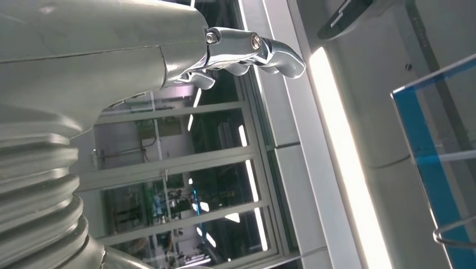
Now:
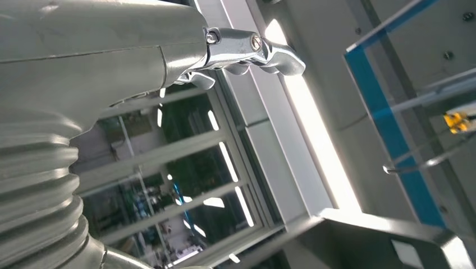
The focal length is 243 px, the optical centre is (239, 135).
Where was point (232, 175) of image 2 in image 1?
[253, 194]
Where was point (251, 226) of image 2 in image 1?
[265, 250]
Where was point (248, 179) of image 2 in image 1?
[270, 200]
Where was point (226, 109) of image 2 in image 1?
[258, 127]
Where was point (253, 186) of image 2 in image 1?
[274, 209]
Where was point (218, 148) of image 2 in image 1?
[244, 165]
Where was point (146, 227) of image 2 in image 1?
[161, 231]
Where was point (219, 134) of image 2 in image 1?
[247, 151]
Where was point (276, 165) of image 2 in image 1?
[300, 191]
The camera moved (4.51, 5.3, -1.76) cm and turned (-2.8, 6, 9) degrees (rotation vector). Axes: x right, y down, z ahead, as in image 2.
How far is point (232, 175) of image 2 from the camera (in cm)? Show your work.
Match in image 1: (253, 194)
Lens distortion: small
With the camera's turn undone = (253, 194) rotated by (2.8, -6, -9) degrees = (236, 181)
Disparity in y = 181 - 175 = 6 px, too small to triangulate
Depth ≈ 270.0 cm
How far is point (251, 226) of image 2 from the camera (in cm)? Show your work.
Match in image 1: (265, 250)
Lens distortion: small
With the camera's turn undone = (265, 250) rotated by (2.8, -6, -9) degrees = (255, 232)
Disparity in y = 232 - 226 = 6 px, too small to triangulate
Depth ≈ 260.6 cm
